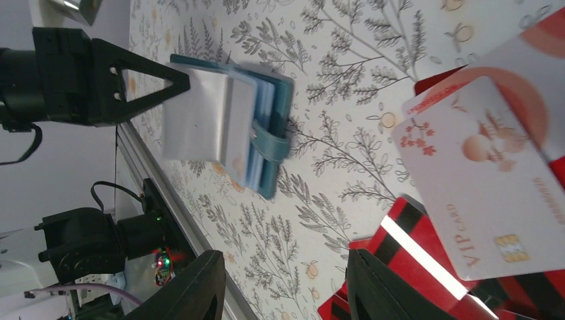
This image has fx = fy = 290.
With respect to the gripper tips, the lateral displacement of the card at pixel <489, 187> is 92 millimeters right.
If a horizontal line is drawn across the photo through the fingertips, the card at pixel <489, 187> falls above it.
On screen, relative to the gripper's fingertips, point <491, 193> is higher.
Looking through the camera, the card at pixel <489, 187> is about 131 millimeters away.
